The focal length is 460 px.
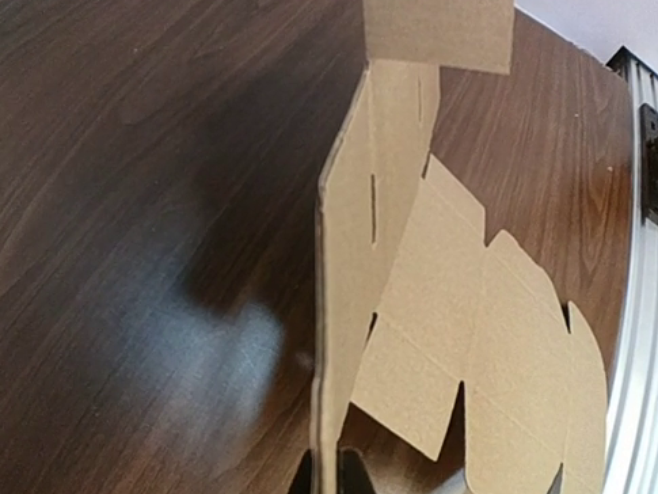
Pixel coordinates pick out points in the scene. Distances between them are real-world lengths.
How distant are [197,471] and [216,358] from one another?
2.54 inches

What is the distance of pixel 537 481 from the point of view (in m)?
0.26

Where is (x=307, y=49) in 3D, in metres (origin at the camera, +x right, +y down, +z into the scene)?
(-0.019, -0.169, 0.368)

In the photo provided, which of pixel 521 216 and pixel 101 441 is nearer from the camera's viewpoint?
pixel 101 441

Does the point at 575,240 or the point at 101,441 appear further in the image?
the point at 575,240

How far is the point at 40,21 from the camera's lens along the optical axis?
298 mm

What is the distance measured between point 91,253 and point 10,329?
0.07 meters

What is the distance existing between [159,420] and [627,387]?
35.4 cm

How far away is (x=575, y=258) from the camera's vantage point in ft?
1.19

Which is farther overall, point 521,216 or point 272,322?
point 521,216

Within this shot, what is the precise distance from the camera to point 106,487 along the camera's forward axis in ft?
0.66

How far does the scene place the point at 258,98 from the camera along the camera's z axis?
0.33 meters

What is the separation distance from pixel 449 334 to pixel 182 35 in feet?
1.01

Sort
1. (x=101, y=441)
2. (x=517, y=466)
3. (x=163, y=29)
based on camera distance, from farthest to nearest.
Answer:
1. (x=163, y=29)
2. (x=517, y=466)
3. (x=101, y=441)

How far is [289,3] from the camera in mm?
389

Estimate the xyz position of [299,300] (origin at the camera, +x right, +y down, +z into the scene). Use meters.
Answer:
(-0.018, 0.032, 0.276)

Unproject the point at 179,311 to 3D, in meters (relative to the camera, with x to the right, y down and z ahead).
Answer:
(-0.085, 0.037, 0.250)

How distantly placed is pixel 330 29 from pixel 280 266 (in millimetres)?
240

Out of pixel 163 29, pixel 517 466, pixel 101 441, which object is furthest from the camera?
pixel 163 29

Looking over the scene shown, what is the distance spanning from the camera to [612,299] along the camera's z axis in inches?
13.98

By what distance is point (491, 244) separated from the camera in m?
0.34

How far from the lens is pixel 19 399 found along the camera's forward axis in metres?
0.20

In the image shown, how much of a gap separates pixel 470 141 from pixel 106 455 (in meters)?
0.36
